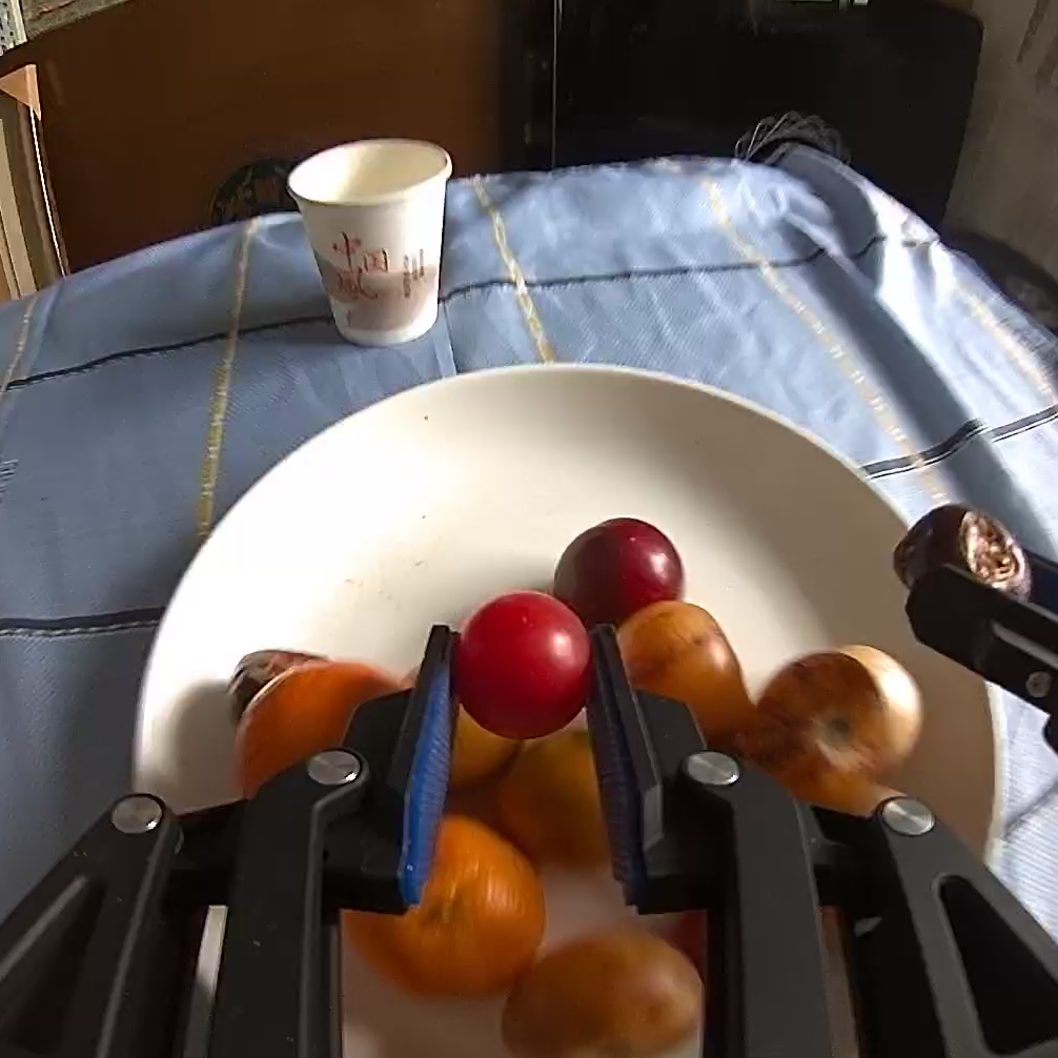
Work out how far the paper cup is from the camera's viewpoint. 26.3 cm
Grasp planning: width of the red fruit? 2.4 cm
